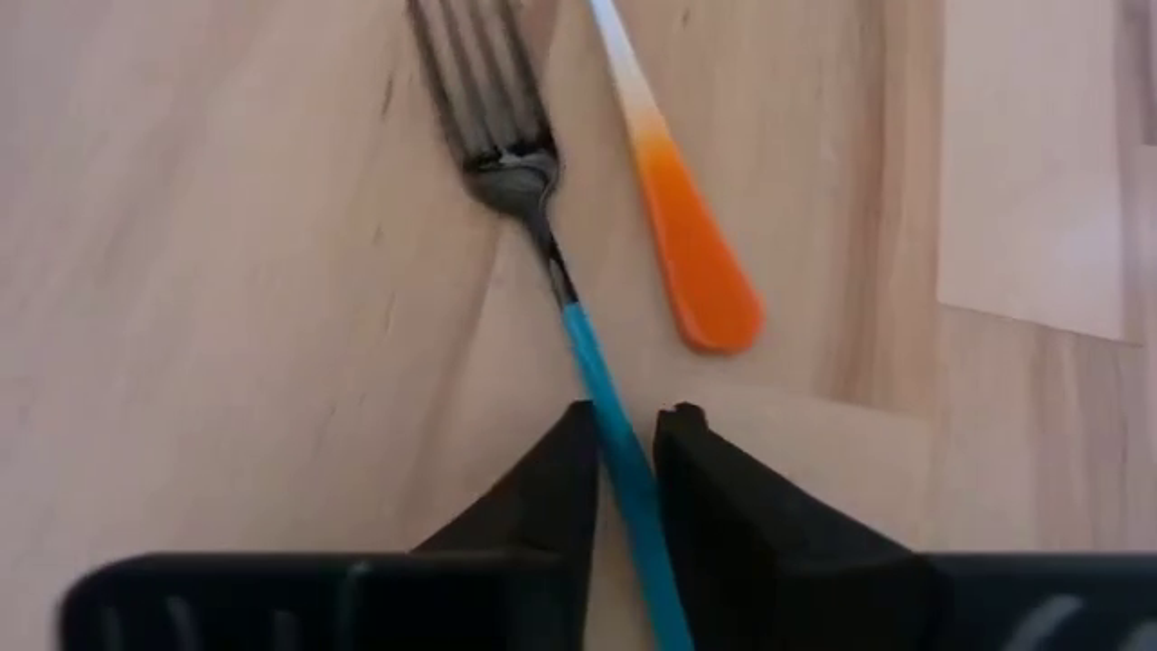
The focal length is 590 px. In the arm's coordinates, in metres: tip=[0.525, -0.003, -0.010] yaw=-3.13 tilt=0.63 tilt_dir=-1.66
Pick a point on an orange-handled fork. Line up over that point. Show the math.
Orange-handled fork: pixel (716, 308)
Where the gripper would land: (631, 429)
Offset right in the image ≈ 0.013 m
Offset up in the image ≈ 0.020 m
Image right, in the arm's axes = (cos(yaw), sin(yaw)) = (cos(-3.13), sin(-3.13)) = (-1.000, -0.012)
Image up, in the arm's axes = (-sin(yaw), cos(yaw)) = (0.012, -1.000)
Move = offset right × image right + offset up × image up = 0.013 × (-1.000, -0.012) + 0.020 × (0.012, -1.000) = (-0.013, -0.020) m
Goal = tip + move = (0.525, -0.003) + (-0.013, -0.020) = (0.512, -0.023) m
Distance to move = √((-0.013)² + (-0.020)²) = 0.024 m
Already lined up (within 0.02 m)? 0.024 ≥ 0.02, so no
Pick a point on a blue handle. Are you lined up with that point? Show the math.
Blue handle: pixel (633, 480)
Where the gripper would land: (631, 429)
Offset right in the image ≈ -0.001 m
Offset up in the image ≈ -0.009 m
Image right, in the arm's axes = (cos(yaw), sin(yaw)) = (cos(-3.13), sin(-3.13)) = (-1.000, -0.012)
Image up, in the arm's axes = (-sin(yaw), cos(yaw)) = (0.012, -1.000)
Move = offset right × image right + offset up × image up = -0.001 × (-1.000, -0.012) + (-0.009) × (0.012, -1.000) = (0.001, 0.009) m
Goal = tip + move = (0.525, -0.003) + (0.001, 0.009) = (0.526, 0.006) m
Distance to move = √(0.001² + 0.009²) = 0.009 m
Lined up (within 0.02 m)? 0.009 < 0.02, so yes
